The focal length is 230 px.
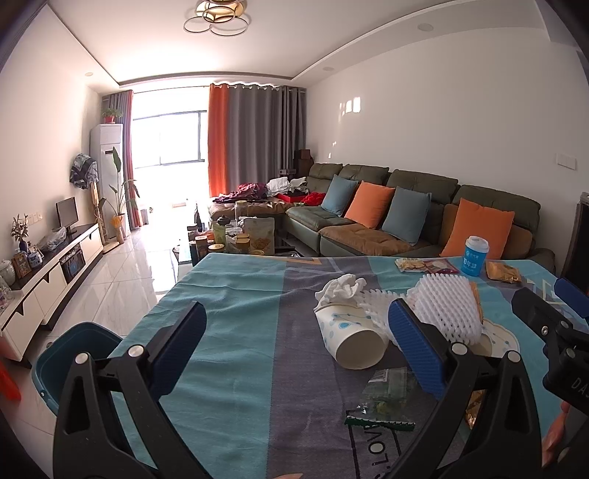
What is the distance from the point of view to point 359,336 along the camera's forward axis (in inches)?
7.35

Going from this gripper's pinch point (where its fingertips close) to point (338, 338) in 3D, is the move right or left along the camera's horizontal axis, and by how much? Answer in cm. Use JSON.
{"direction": "right", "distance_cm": 3.8}

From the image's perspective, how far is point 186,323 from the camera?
3.32 inches

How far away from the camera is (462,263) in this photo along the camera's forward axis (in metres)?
0.43

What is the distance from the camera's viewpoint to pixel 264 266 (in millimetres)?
431

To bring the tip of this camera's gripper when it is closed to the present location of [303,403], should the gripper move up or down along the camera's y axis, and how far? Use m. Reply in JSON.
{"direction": "down", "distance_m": 0.117}

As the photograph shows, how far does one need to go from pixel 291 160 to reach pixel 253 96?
1.39 metres

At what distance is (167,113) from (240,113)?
1.34 m

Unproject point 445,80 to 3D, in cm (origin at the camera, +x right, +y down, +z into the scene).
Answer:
(133.0, -141.5, 132.5)

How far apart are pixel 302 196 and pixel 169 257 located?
1.76 metres

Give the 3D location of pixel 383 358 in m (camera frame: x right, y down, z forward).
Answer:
(0.096, 0.135, 0.216)

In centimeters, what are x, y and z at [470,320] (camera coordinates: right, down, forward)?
(16.5, 7.8, 15.9)

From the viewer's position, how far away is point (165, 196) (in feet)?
11.72

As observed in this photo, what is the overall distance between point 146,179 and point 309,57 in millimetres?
3337

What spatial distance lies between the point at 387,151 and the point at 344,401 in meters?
2.51

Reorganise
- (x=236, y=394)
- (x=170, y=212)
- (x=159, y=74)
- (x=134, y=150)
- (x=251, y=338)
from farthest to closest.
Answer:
1. (x=170, y=212)
2. (x=134, y=150)
3. (x=159, y=74)
4. (x=251, y=338)
5. (x=236, y=394)

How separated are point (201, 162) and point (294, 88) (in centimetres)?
221.0

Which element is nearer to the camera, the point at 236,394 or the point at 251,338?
the point at 236,394

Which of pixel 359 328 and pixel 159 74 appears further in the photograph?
pixel 159 74

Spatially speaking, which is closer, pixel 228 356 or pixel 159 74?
pixel 228 356

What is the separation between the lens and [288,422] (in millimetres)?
146

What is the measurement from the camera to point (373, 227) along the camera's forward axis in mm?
1871

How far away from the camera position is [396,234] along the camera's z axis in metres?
1.61

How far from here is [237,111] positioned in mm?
3334

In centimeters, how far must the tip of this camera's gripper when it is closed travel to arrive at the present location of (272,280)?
26.0

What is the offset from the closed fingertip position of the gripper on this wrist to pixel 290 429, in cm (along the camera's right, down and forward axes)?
(-0.6, 12.7, 0.9)

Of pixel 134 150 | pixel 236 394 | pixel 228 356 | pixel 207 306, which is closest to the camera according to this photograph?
pixel 236 394
